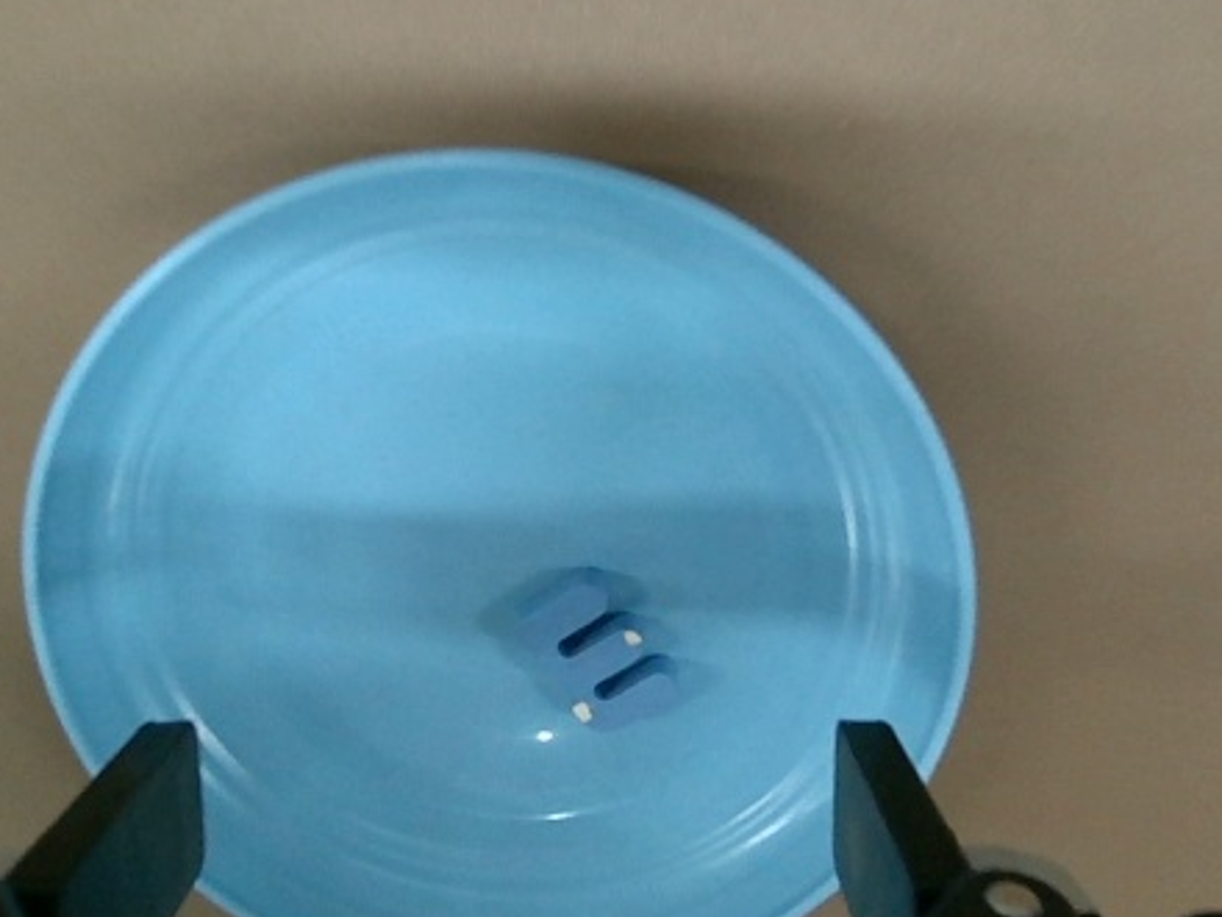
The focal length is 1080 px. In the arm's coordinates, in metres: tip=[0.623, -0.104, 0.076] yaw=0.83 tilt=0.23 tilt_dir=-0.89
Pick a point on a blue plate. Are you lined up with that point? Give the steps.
Blue plate: at (329, 382)
Going straight down, the gripper lands at: (553, 509)
Gap right in the image ≈ -0.048 m
Gap up in the image ≈ 0.030 m
Image right, in the arm's axes = (cos(yaw), sin(yaw)) = (cos(0.83), sin(0.83)) = (0.675, 0.738)
Image up, in the arm's axes = (-sin(yaw), cos(yaw)) = (-0.738, 0.675)
Move = gap right × image right + gap up × image up = -0.048 × (0.675, 0.738) + 0.030 × (-0.738, 0.675) = (-0.055, -0.015) m
New position = tip + move = (0.623, -0.104) + (-0.055, -0.015) = (0.568, -0.119) m
Length of the move = √((-0.055)² + (-0.015)²) = 0.057 m
Lined up (within 0.02 m)? 0.057 ≥ 0.02, so no
